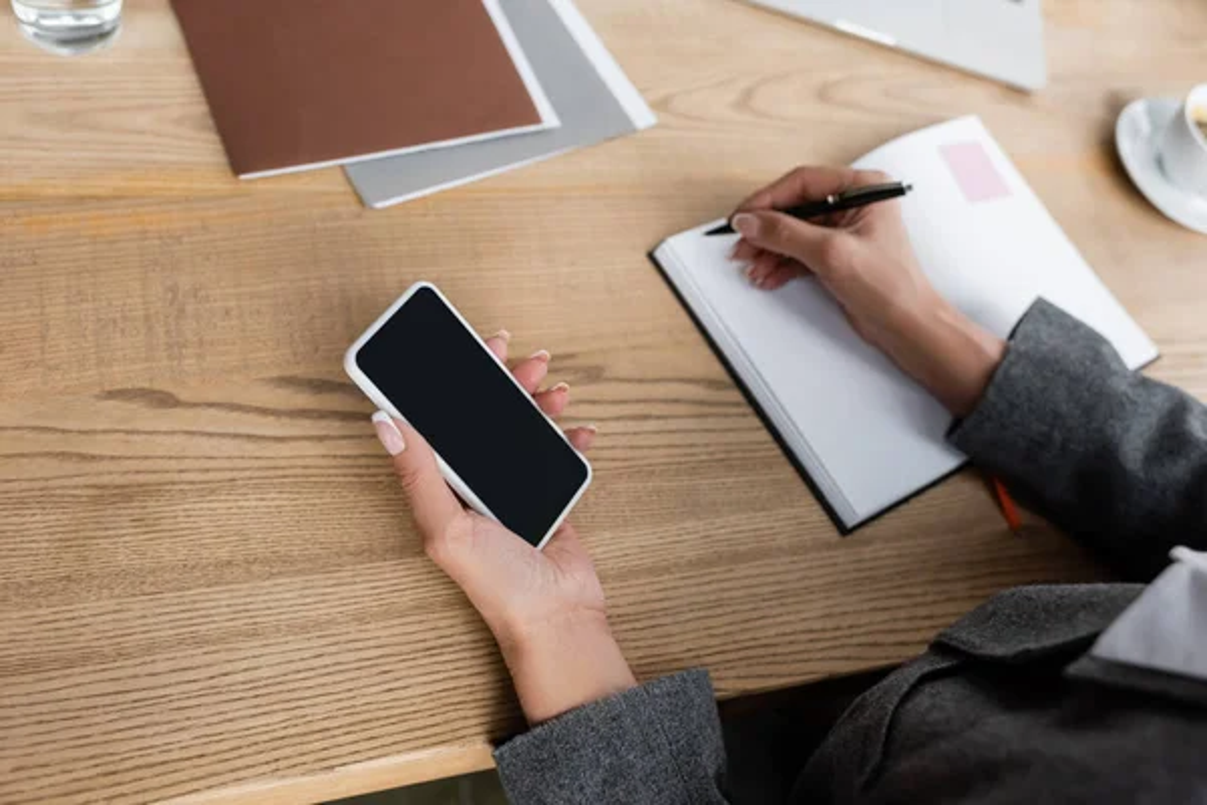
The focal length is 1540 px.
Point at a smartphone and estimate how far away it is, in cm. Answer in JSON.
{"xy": [469, 413], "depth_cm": 84.0}
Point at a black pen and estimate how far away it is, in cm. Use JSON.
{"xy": [835, 204], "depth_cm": 95.2}
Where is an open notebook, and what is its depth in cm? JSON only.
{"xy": [851, 379], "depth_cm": 95.3}
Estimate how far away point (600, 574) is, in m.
0.854
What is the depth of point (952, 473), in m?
0.947
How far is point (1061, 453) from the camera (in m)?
0.928
